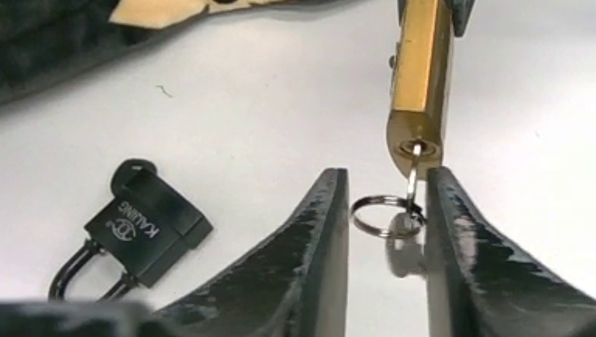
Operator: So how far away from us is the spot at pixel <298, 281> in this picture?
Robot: around 3.5 in
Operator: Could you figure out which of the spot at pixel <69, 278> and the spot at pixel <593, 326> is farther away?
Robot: the spot at pixel <69, 278>
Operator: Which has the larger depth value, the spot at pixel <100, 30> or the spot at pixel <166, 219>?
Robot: the spot at pixel <100, 30>
